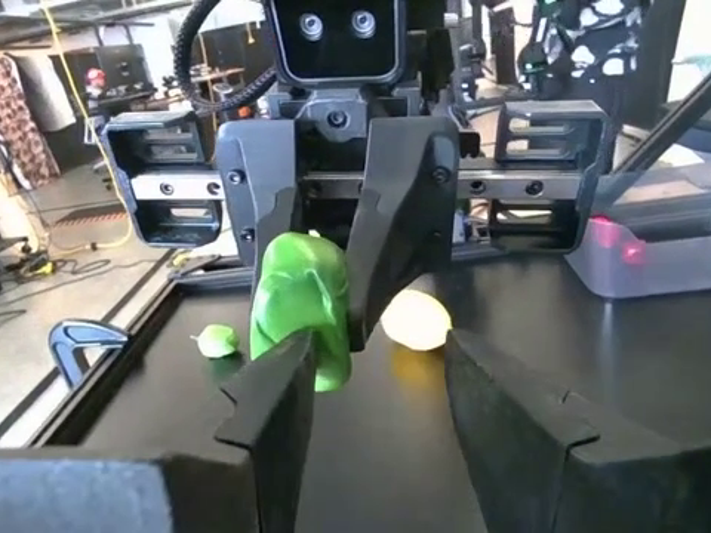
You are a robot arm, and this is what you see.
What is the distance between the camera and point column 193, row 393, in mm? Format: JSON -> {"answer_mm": 430}
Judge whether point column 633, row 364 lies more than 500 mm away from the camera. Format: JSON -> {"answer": false}
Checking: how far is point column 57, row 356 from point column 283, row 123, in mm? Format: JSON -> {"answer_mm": 485}
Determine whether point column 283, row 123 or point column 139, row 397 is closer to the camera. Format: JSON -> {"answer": "point column 283, row 123"}
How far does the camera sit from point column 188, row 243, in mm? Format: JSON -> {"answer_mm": 209}
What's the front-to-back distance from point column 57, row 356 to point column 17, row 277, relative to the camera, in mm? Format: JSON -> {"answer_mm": 2725}
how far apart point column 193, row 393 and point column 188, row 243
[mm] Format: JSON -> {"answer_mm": 265}
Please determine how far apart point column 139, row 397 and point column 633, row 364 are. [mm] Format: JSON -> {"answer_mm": 423}
